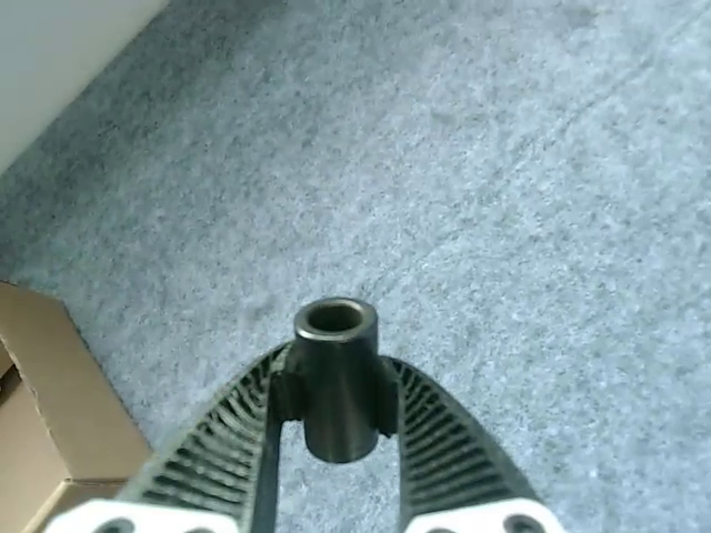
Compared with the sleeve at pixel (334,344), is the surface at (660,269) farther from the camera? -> Yep.
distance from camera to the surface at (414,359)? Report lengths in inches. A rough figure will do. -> 8 in or so.
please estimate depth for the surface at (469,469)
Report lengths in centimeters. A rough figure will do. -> It's about 9 cm away.
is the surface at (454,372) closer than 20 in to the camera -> Yep.
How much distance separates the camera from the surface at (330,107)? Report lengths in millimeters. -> Its depth is about 274 mm.
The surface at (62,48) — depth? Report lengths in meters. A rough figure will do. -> About 0.36 m from the camera.
